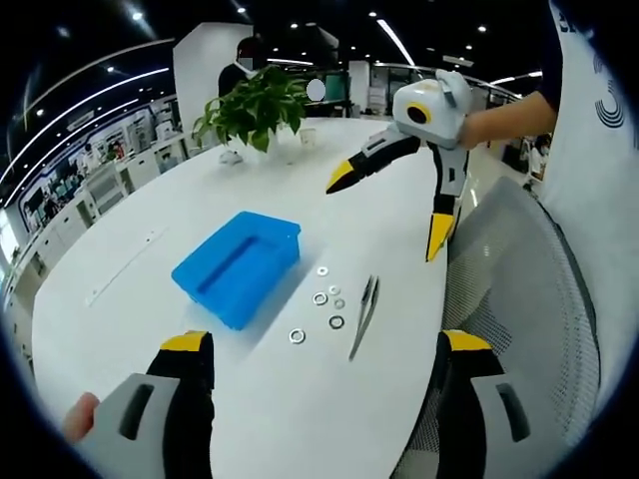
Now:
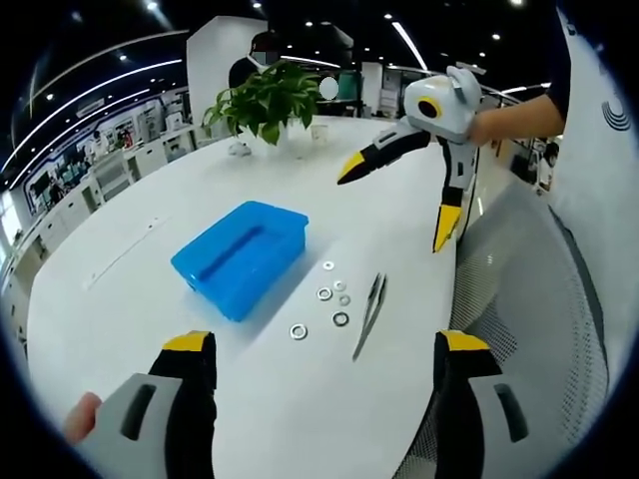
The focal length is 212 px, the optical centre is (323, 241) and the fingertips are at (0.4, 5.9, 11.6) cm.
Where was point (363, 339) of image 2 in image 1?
[358, 340]
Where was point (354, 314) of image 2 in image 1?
[349, 317]
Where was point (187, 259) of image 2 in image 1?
[186, 272]
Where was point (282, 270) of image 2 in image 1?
[278, 278]
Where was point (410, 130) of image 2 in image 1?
[399, 136]
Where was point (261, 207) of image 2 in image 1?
[254, 217]
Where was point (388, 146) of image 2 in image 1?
[377, 153]
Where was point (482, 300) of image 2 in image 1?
[475, 297]
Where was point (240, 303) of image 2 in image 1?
[240, 313]
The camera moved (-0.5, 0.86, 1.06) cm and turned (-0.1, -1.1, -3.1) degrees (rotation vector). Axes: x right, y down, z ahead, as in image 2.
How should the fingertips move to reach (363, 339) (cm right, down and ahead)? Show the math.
In image 1: (358, 340)
Lens distortion: small
Without the rotation = (358, 340) rotated by (0.1, 1.1, 3.1) degrees = (357, 342)
Shift in x = 357 − 363 = -6 px, too small to triangulate
Depth ≈ 20.8 cm
Right of the camera ≈ 4.3 cm
Down from the camera ≈ 10.6 cm
Offset = (right, down, depth) − fingertips = (4.3, 10.6, 20.8) − (0.4, 5.9, 11.6) = (3.9, 4.7, 9.2) cm
Between the fingers? no
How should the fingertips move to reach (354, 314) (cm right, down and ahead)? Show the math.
In image 1: (349, 317)
Lens distortion: small
Without the rotation = (349, 317) rotated by (0.1, 1.1, 3.1) degrees = (349, 318)
Shift in x = 349 − 354 = -5 px, too small to triangulate
Depth ≈ 23.4 cm
Right of the camera ≈ 3.6 cm
Down from the camera ≈ 8.6 cm
Offset = (right, down, depth) − fingertips = (3.6, 8.6, 23.4) − (0.4, 5.9, 11.6) = (3.2, 2.7, 11.8) cm
Between the fingers? no
